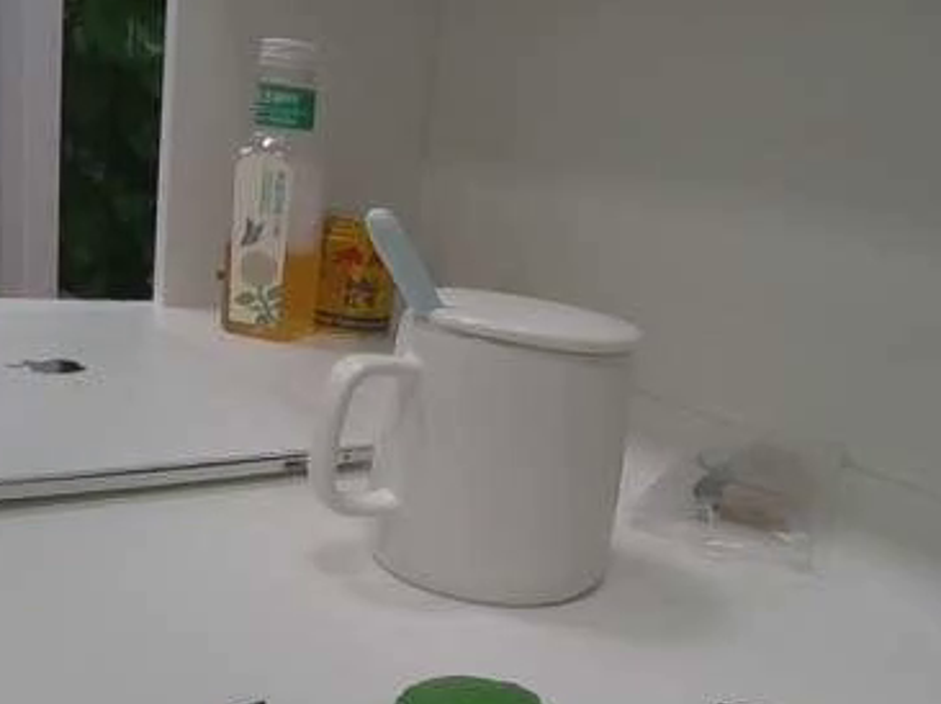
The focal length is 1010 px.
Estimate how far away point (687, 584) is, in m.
0.394
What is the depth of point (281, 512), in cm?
40.4
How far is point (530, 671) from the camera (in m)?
0.307
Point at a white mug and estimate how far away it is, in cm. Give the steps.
Location: (492, 489)
Edge pixels: (320, 422), (620, 466)
Span in the image = sqrt((620 - 320)^2 + (466 - 422)^2) = 303 px
Real span ≈ 10.5 cm
Depth = focal length * real span / span in the image = 1010 * 10.5 / 303 = 35.0 cm
